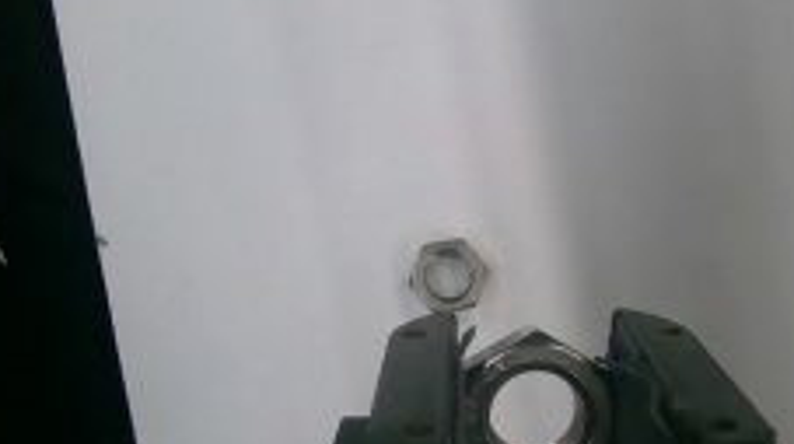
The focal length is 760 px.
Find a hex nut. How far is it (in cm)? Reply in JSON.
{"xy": [445, 249], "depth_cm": 22.5}
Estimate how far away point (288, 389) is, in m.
0.230
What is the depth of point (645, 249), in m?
0.233
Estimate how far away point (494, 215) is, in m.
0.231
